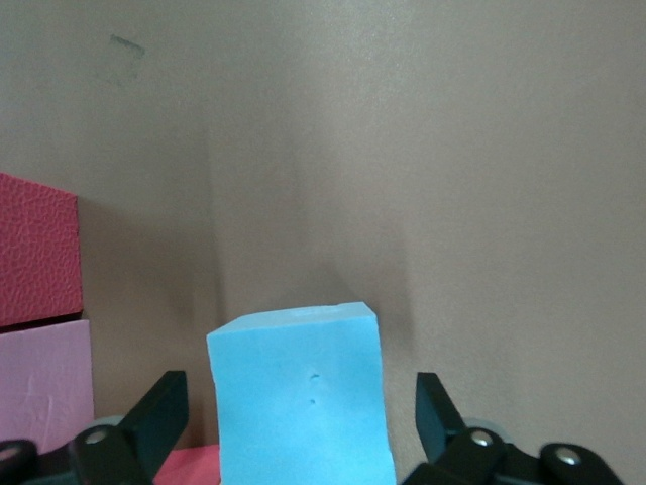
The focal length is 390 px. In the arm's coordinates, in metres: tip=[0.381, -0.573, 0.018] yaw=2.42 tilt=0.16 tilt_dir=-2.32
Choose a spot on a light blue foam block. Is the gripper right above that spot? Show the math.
Light blue foam block: pixel (297, 373)
Going straight down, the gripper lands at: (301, 394)
Error right in the picture ~ 0.000 m
Error up in the picture ~ 0.016 m
Picture right, in the arm's axes = (cos(yaw), sin(yaw)) = (cos(2.42), sin(2.42)) = (-0.751, 0.661)
Picture up, in the arm's axes = (-sin(yaw), cos(yaw)) = (-0.661, -0.751)
Move = error right * picture right + error up * picture up = 0.000 * (-0.751, 0.661) + 0.016 * (-0.661, -0.751) = (-0.011, -0.012) m
New position = tip + move = (0.381, -0.573) + (-0.011, -0.012) = (0.370, -0.585) m
Distance to move = sqrt((-0.011)**2 + (-0.012)**2) = 0.016 m
Lined up (within 0.02 m)? 0.016 < 0.02, so yes
